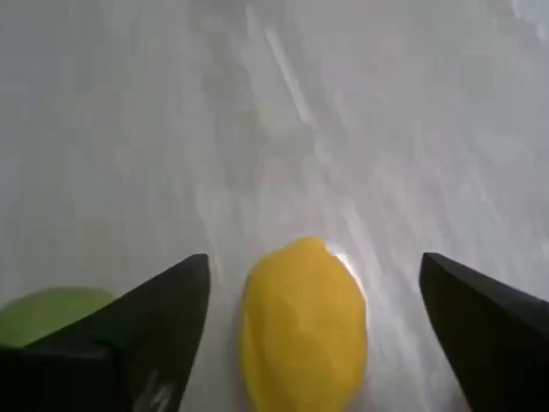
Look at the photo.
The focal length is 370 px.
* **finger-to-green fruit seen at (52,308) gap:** 132 mm
